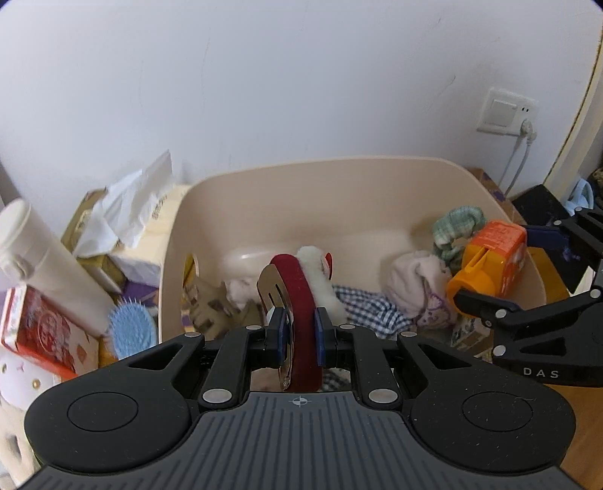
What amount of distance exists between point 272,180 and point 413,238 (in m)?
0.19

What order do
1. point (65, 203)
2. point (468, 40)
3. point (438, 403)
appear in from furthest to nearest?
point (65, 203)
point (468, 40)
point (438, 403)

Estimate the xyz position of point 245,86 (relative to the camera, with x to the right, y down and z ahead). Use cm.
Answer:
(-6.5, -19.6, 29.0)

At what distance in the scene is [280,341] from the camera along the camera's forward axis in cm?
10.1

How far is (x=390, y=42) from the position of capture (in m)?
0.26

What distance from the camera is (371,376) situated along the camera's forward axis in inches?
2.70

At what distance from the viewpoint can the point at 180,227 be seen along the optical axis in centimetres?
22.0

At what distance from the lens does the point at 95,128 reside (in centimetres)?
27.7

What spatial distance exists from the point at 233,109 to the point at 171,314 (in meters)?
0.26

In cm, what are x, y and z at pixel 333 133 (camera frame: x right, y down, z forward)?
(4.7, -16.1, 36.0)

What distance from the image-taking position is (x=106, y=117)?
27.0 cm

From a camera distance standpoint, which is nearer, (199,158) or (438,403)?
(438,403)

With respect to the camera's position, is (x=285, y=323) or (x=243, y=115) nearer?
(x=285, y=323)

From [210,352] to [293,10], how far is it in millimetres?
326

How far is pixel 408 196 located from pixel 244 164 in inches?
8.80

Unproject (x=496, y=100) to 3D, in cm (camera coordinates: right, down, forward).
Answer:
(32.6, -25.0, 33.0)

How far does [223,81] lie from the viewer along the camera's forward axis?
0.914 feet

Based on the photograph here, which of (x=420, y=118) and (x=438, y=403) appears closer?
(x=438, y=403)

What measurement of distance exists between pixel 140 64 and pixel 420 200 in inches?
14.42

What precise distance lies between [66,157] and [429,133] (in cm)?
55.6

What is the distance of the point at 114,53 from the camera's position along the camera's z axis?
0.21m

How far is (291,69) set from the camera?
0.923ft

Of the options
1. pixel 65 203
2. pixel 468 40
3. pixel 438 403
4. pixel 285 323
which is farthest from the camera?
pixel 65 203
